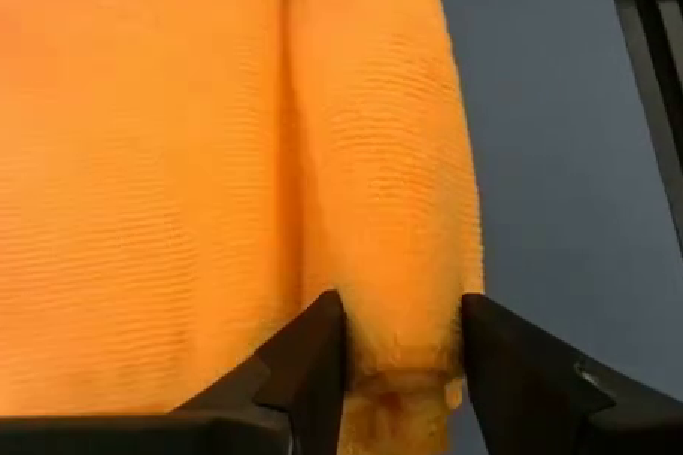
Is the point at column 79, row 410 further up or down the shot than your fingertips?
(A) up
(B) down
B
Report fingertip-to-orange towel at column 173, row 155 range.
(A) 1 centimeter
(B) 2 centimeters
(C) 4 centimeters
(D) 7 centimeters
D
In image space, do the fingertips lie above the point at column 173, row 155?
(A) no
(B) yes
A
